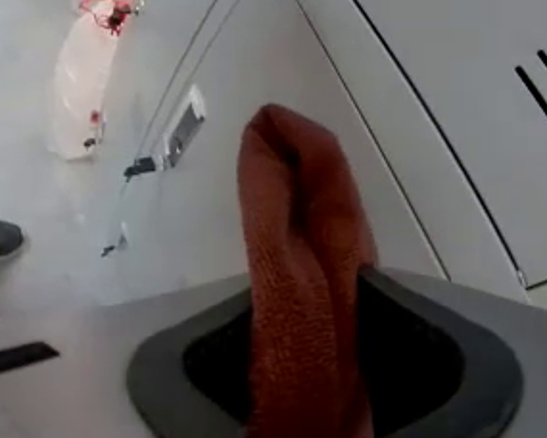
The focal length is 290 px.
[request] From where this photo was taken, how far away is point (544, 296)?
A: 10 cm
B: 20 cm
C: 39 cm
[reply] A
[request] depth of the red cloth located at (300, 300)
A: 17 cm
B: 9 cm
[reply] B
[request] Tell me how much more distant point (71, 146) is than point (428, 73).
A: 69 cm
B: 119 cm
[reply] A
[request] How far does point (292, 48) lie from the point of view of this shot?
A: 25 cm
B: 17 cm
[reply] B
[request] Which of point (290, 12) and point (129, 145) is at the front, depth-wise?
A: point (290, 12)
B: point (129, 145)
[reply] A
[request] How far would I have to move to get from point (455, 264) to the red cloth located at (300, 300) in a straight line?
A: 8 cm
B: 6 cm
[reply] A
